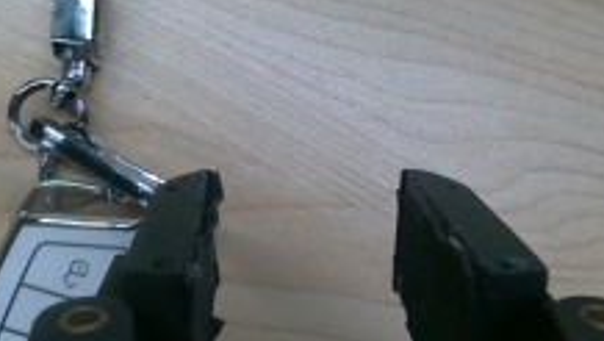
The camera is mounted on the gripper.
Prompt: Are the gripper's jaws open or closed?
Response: Open, with a gap between them

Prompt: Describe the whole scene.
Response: Two dark gripper jaws reach in from the bottom of the view over a pale wood-grain surface. On the left, a white and silver car key fob with shiny metal keyring parts lies partly behind the left jaw. The rest of the surface in view is clear.

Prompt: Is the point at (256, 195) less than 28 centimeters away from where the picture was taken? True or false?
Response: True.

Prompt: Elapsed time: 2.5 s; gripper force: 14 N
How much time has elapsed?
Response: The elapsed time is 2.5 s.

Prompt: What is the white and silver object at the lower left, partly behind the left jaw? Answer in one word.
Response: Key

